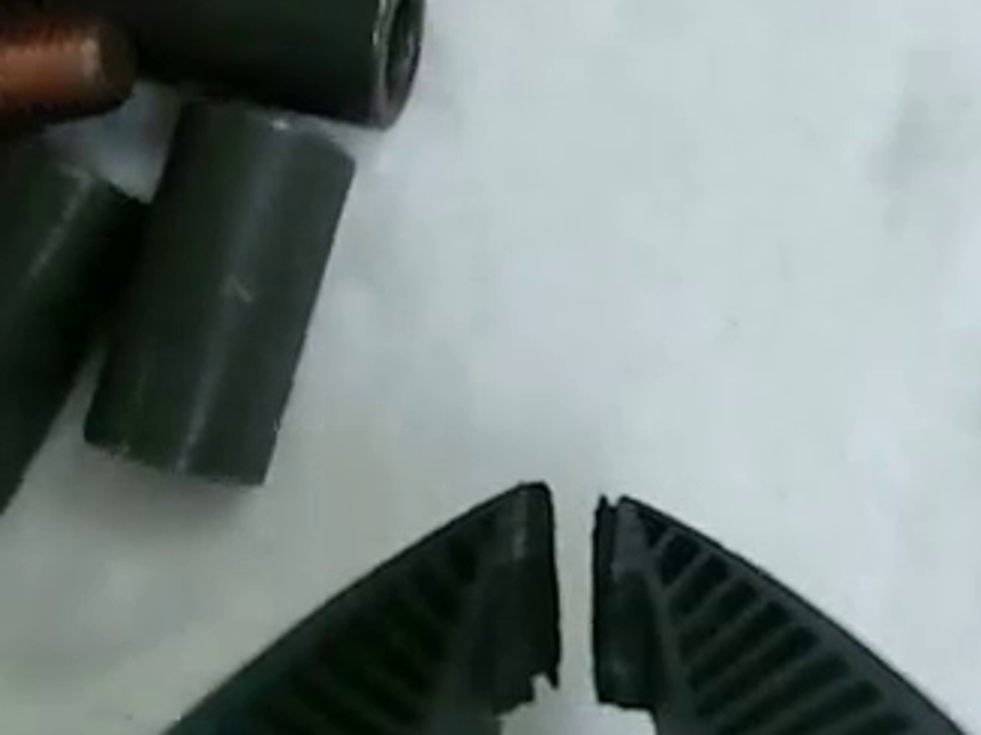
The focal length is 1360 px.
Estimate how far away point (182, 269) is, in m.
0.128
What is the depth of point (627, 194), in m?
0.148
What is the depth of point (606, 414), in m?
0.145
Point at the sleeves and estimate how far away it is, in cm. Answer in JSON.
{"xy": [224, 290], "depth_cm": 12.8}
